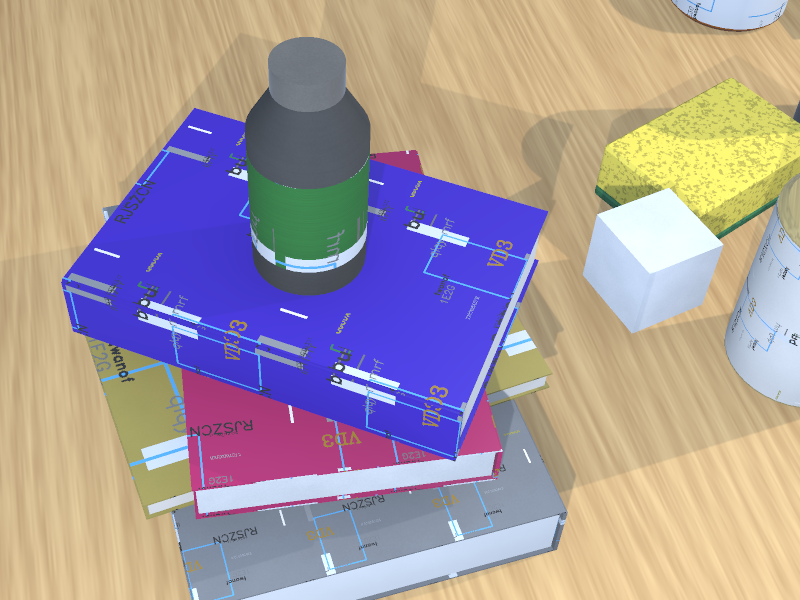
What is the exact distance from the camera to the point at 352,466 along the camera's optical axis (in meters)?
0.513

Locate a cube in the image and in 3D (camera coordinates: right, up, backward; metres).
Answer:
[651,259], at (0.131, 0.021, -0.631)

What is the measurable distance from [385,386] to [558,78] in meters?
0.373

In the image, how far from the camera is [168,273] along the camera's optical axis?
1.750ft

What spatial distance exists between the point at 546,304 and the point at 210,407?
22.2 cm

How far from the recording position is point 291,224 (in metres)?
0.496

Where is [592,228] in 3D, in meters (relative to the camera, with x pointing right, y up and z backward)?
(0.113, 0.042, -0.712)

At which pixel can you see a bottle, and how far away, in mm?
(308, 171), 474 mm

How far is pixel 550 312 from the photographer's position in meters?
0.668

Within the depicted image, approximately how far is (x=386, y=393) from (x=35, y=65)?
16.34 inches

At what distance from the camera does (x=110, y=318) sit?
535 mm

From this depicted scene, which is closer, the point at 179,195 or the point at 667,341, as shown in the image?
the point at 179,195

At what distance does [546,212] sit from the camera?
570 millimetres

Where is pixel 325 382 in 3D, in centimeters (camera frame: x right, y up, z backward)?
(-3.1, -3.5, -51.0)

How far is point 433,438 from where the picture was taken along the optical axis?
0.511 metres

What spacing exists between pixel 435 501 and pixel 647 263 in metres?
0.179

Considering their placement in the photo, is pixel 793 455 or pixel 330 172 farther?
pixel 793 455

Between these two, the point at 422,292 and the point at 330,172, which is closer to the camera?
the point at 330,172

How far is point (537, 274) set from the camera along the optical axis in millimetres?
686
